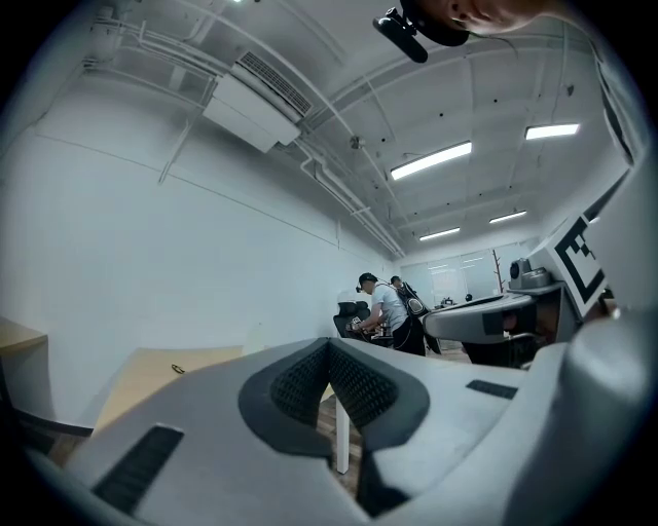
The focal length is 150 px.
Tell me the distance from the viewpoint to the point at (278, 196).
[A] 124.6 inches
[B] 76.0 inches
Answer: [B]
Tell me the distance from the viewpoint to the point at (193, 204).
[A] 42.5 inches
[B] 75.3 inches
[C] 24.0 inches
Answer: [A]
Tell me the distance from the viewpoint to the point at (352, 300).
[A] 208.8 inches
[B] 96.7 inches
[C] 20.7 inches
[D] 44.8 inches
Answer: [B]
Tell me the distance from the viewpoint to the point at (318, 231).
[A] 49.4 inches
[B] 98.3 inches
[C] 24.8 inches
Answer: [B]
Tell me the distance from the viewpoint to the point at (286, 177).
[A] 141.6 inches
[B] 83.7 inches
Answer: [B]
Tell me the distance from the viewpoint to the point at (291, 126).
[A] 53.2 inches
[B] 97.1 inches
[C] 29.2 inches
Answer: [A]
